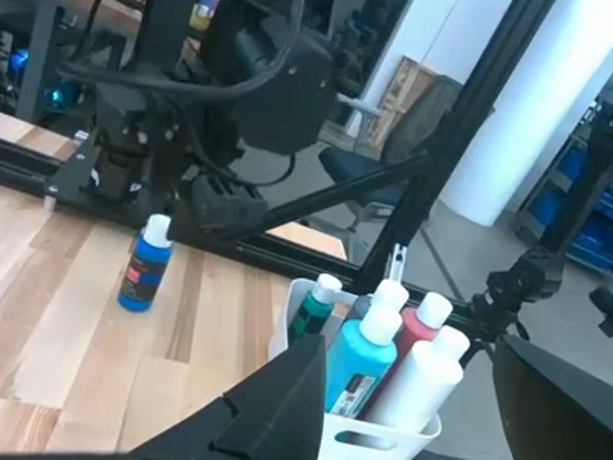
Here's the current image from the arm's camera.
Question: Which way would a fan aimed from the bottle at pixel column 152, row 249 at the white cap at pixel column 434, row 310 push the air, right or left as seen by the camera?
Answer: Right.

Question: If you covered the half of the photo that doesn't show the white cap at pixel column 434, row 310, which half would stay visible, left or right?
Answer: Right.

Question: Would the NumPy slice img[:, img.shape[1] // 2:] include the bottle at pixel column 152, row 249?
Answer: No.

